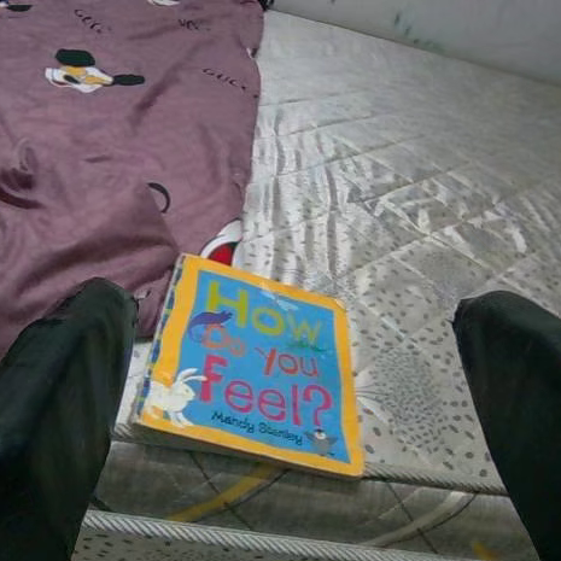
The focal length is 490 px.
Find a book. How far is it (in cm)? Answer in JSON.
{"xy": [250, 374], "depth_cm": 37.7}
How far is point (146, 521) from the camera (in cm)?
35.0
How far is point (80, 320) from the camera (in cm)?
7.6
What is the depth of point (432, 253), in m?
0.594
